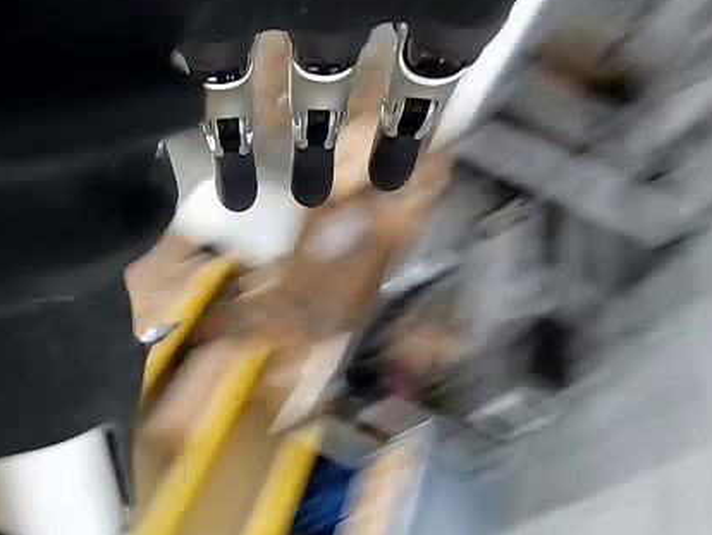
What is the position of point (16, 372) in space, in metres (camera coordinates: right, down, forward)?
(-0.052, 0.016, 0.073)

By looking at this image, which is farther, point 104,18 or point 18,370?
point 18,370

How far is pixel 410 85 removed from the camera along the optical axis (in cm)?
12.7

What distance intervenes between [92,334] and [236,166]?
8.4cm

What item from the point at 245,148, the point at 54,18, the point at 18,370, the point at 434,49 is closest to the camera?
the point at 54,18

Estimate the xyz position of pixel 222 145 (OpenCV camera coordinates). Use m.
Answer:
(-0.036, -0.033, 0.136)

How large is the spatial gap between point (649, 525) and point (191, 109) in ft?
4.09

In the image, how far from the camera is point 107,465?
0.385ft

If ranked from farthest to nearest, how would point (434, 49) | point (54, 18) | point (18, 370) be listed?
point (434, 49) > point (18, 370) > point (54, 18)

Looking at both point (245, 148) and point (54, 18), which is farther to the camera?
point (245, 148)

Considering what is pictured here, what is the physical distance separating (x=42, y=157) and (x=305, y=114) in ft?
0.33

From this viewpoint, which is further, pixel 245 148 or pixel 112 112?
pixel 245 148

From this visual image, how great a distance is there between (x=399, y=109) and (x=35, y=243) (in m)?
0.10

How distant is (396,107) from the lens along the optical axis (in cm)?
14.0

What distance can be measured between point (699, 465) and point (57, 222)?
1214mm

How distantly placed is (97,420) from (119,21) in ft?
0.23

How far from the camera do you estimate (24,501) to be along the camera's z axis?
0.10m

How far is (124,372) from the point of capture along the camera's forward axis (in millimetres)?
88

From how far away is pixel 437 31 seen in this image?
0.319 ft

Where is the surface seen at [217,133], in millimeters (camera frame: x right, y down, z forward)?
(-33, -32, 122)

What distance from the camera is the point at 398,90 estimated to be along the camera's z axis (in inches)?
5.25

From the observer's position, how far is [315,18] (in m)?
0.06

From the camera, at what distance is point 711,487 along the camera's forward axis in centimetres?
98.1
